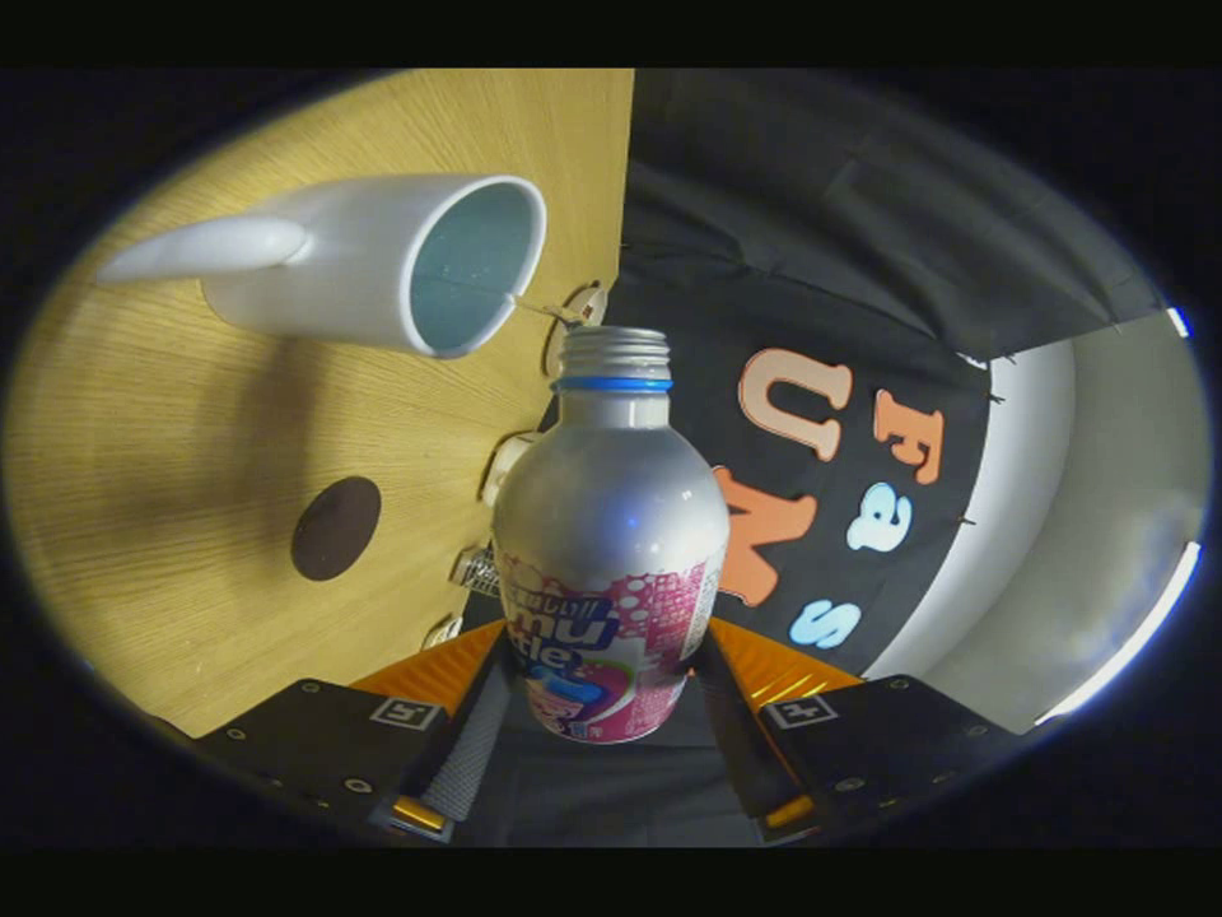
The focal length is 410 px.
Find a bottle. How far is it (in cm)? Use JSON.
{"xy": [609, 511], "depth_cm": 9.2}
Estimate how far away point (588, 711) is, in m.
0.110
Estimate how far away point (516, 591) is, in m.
0.104
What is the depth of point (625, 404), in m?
0.099
